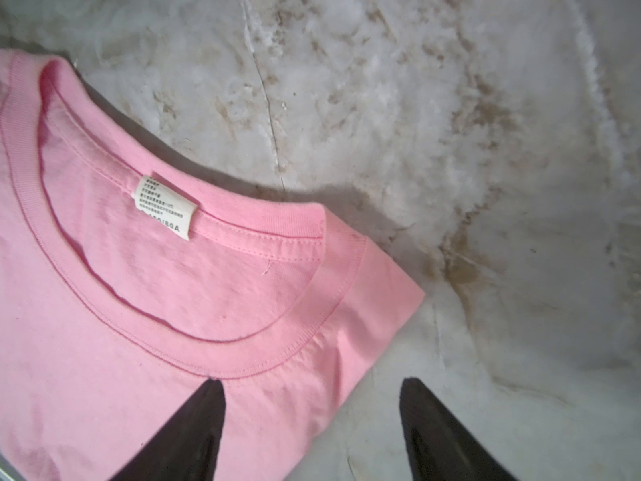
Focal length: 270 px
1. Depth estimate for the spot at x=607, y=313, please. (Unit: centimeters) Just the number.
11.2
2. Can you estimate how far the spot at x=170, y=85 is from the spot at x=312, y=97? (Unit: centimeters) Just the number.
7.2
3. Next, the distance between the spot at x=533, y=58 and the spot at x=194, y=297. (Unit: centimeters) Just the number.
17.3
